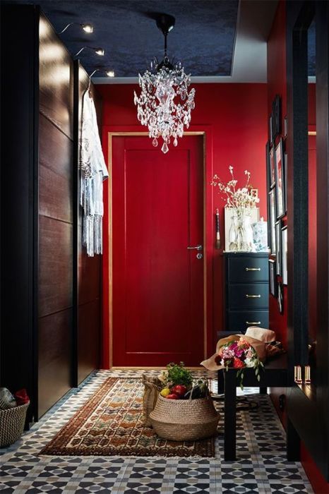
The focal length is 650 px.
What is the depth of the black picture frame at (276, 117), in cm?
429.3
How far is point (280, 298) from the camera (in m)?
4.18
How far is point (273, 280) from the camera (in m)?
4.66
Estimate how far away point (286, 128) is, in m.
3.91
